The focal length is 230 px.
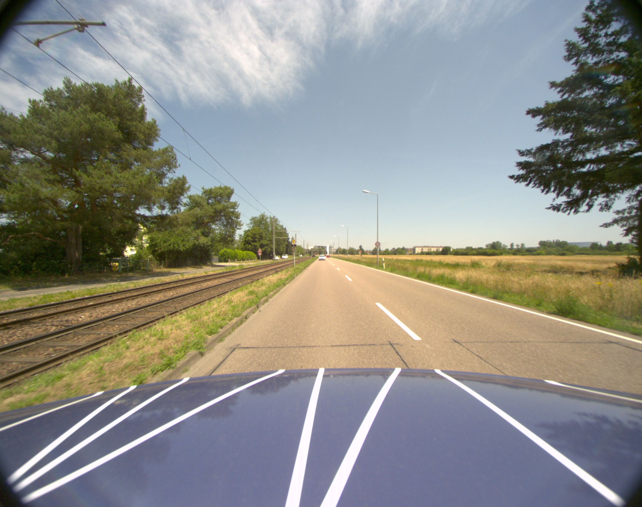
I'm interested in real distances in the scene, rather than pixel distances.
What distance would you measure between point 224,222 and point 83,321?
29.0 metres

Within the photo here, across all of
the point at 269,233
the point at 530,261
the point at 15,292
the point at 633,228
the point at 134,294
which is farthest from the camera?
the point at 269,233

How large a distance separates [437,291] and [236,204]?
102ft

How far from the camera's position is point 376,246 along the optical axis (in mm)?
25357

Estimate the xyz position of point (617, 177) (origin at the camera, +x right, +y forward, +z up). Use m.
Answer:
(15.70, 12.00, 4.17)

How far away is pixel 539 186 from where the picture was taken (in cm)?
1823

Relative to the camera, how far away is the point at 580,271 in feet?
63.0

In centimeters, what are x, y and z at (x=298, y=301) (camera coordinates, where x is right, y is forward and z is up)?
(-85, 805, -162)

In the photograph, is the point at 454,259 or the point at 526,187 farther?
the point at 454,259

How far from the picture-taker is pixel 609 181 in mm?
12006

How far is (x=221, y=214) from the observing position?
3450 centimetres

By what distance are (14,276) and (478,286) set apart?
27.4 m

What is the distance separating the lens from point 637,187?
14.4m

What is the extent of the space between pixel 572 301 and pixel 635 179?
1168 cm

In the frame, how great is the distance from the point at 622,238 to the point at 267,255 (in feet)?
239

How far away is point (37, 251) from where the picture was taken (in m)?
13.8

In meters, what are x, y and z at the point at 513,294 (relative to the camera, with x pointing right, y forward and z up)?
(7.10, 8.36, -1.43)

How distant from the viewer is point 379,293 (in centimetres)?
901

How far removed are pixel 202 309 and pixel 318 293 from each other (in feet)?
14.6

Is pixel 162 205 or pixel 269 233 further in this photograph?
pixel 269 233

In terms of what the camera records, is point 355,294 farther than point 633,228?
No

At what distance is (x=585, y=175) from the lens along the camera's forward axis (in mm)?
13625

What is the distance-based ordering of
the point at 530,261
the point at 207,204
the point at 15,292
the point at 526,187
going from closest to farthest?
the point at 15,292 → the point at 526,187 → the point at 530,261 → the point at 207,204
